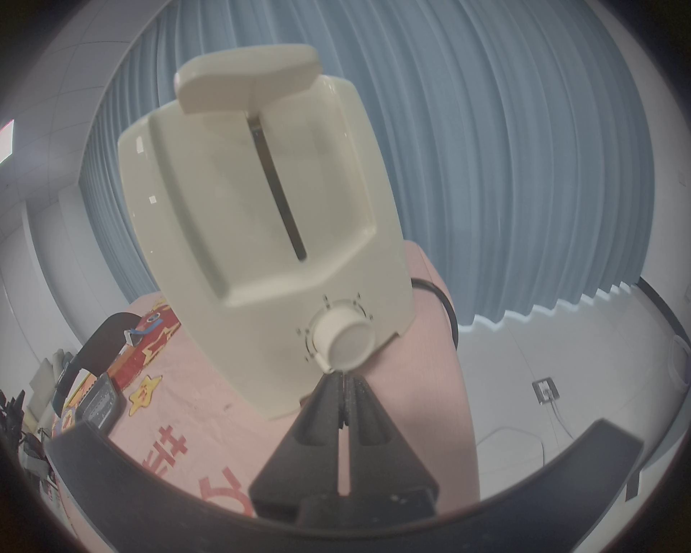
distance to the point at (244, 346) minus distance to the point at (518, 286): -65.3 cm.
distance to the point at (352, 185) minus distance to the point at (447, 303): -6.6 cm.
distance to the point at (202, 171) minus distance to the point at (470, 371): -67.4 cm.
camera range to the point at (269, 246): 7.1 cm.
